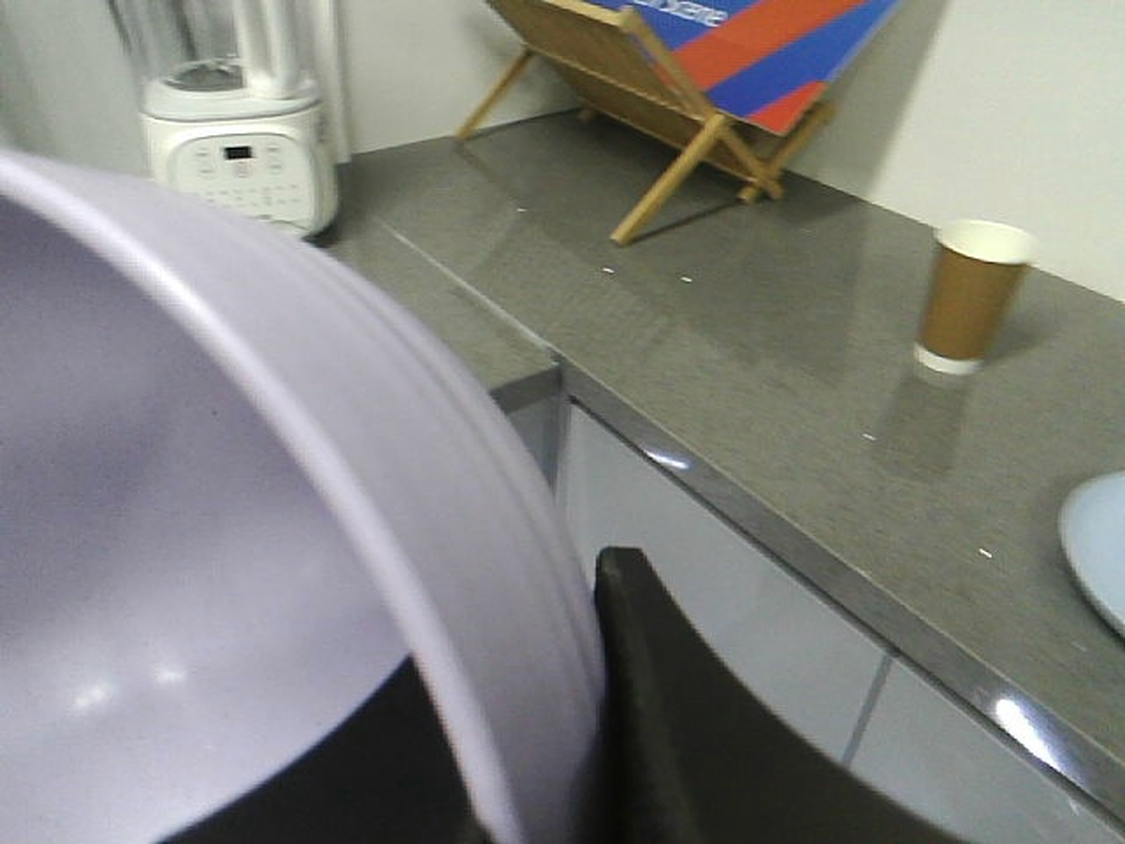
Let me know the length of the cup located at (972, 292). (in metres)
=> Approximately 0.149m.
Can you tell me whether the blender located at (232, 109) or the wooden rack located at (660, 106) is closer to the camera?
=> The blender is nearer the lens.
